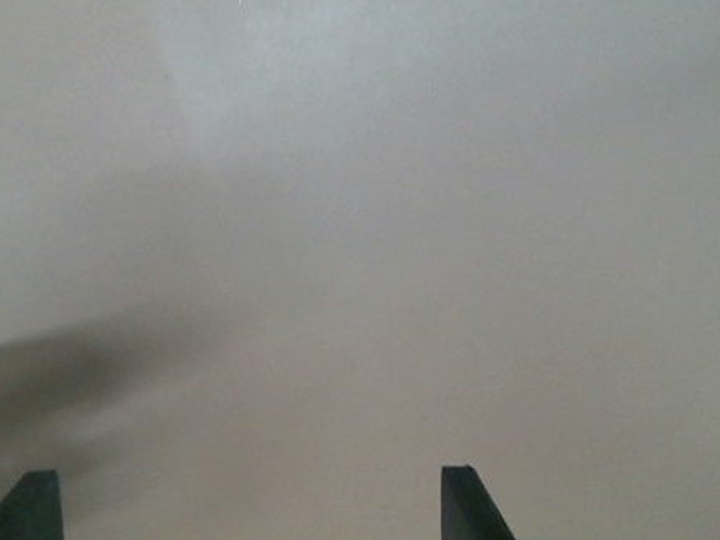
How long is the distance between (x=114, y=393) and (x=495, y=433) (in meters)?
0.379

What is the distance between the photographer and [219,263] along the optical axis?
0.578 metres

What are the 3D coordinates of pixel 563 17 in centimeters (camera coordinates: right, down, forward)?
(18.2, -22.7, 59.0)

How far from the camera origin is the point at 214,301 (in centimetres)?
58.6

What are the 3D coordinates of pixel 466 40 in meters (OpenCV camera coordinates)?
(0.094, -0.204, 0.577)

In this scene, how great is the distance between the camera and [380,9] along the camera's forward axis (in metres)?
0.555

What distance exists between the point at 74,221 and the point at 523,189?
1.349ft

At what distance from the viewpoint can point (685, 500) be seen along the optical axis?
746 mm

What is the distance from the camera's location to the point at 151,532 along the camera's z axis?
0.627 m

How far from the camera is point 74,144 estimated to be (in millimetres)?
528

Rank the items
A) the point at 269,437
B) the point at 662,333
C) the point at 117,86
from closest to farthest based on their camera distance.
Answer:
the point at 117,86, the point at 269,437, the point at 662,333

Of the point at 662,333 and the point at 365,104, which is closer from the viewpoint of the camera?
the point at 365,104

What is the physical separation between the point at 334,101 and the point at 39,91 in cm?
25.2

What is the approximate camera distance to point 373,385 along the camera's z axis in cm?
63.8

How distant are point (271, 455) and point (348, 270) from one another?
0.652ft

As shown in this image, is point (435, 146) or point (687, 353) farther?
point (687, 353)

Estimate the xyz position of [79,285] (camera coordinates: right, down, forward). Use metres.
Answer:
(-0.251, 0.014, 0.557)

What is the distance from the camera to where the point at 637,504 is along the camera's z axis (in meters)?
0.735

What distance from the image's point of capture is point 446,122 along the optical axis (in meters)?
0.591

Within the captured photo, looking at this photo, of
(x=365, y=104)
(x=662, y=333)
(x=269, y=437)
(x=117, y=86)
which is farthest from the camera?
(x=662, y=333)

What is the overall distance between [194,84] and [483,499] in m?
0.482

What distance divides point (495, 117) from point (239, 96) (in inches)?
9.16
